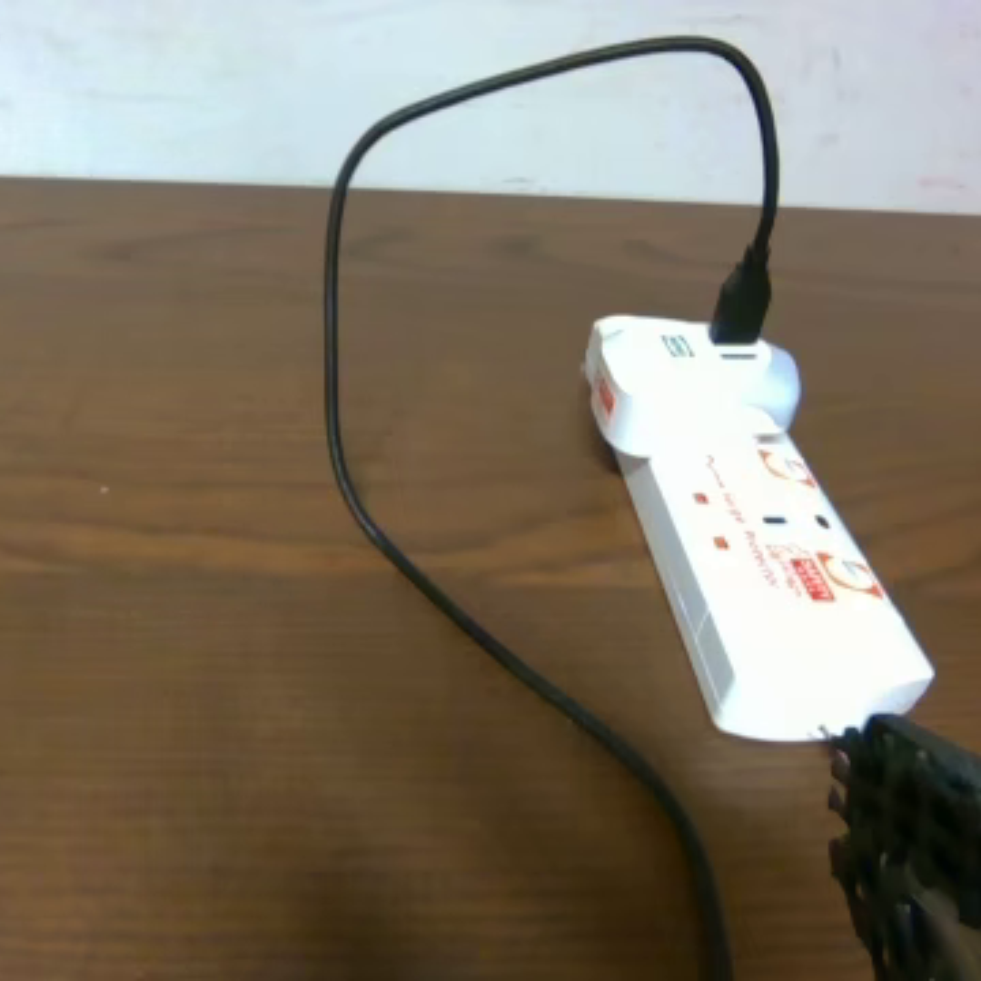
1. A curtain is raised over the photo from its bottom edge. Which of the adapter or the black plug gets covered first?
The adapter.
2. If the camera had to face away from the black plug, which way would it rotate, right or left?
Left.
3. Taking image rows numbered from the top, is the row of the black plug minus the row of the adapter negative or positive?
Negative.
